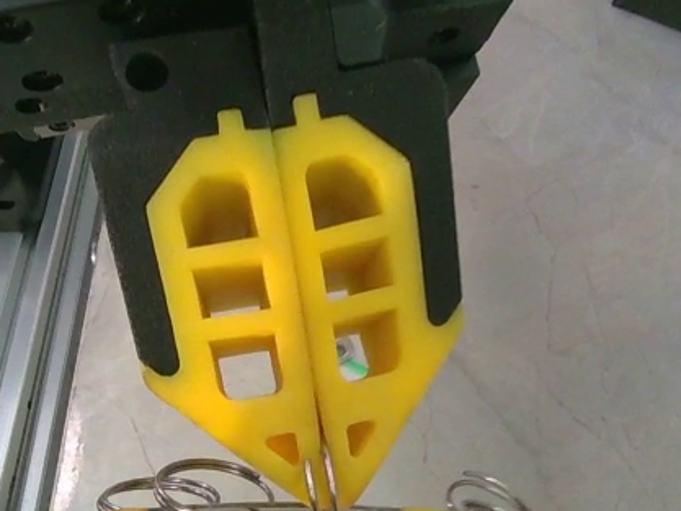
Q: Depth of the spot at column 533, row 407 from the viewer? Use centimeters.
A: about 28.8 centimeters
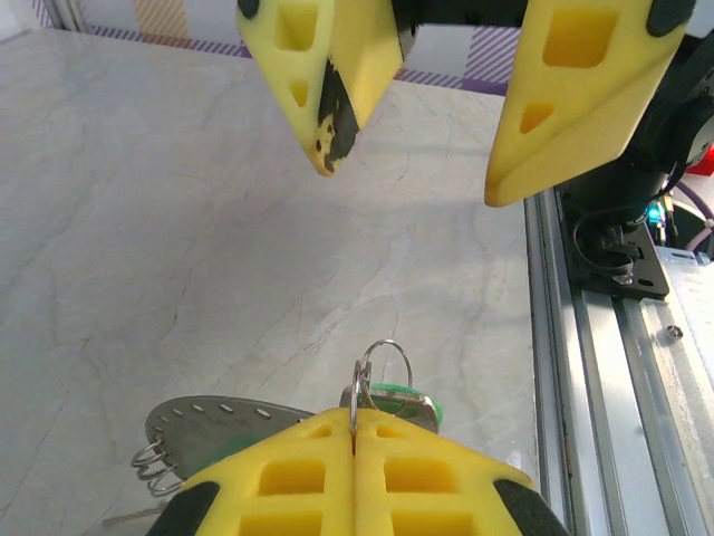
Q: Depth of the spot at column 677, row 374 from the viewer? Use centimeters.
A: about 27.9 centimeters
